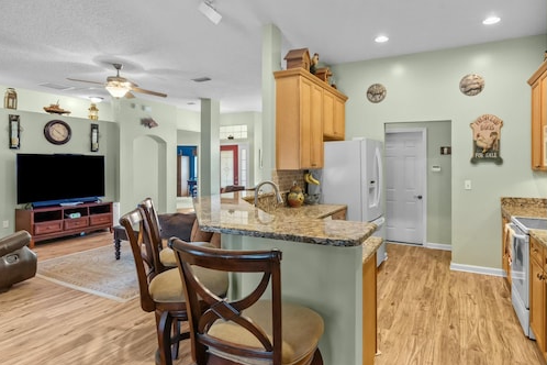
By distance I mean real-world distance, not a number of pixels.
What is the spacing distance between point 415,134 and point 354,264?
4.40 m

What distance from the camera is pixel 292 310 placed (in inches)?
58.4

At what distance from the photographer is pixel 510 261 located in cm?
306

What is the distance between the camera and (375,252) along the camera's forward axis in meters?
1.87

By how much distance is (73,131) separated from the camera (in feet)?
21.8

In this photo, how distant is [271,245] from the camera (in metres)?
1.72

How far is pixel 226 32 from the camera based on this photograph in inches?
146

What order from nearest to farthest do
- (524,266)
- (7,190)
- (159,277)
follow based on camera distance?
1. (159,277)
2. (524,266)
3. (7,190)

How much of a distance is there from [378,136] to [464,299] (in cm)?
229

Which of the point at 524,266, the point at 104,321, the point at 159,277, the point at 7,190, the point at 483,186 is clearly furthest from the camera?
the point at 7,190

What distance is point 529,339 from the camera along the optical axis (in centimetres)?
249

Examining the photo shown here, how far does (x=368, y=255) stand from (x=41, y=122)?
6.68 m

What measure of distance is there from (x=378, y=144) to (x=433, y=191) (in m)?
1.59

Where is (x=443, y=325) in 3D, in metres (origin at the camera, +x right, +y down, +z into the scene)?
(1.46, 1.22, 2.77)

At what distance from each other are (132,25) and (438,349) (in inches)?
166

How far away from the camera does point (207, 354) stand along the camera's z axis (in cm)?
136

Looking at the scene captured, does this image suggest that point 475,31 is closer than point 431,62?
Yes

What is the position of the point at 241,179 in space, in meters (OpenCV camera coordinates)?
(-0.95, -0.10, 9.88)

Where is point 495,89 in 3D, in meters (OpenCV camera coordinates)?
(2.76, -1.15, 3.81)

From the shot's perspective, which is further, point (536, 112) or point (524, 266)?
point (536, 112)

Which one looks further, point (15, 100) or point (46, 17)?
point (15, 100)

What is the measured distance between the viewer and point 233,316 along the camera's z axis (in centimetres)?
118

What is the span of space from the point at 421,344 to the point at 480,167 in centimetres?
252
